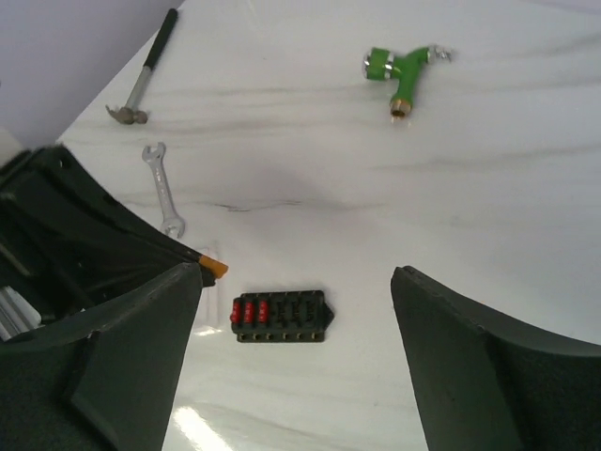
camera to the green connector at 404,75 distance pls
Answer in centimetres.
45.0 cm
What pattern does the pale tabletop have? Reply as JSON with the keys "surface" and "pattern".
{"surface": "tabletop", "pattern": "grey marble-like veins"}
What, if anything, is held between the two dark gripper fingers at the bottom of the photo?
The two fingers are open and aren't holding anything.
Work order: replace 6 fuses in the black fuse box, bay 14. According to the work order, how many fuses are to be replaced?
6 fuses
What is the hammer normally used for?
Driving in and pulling out nails
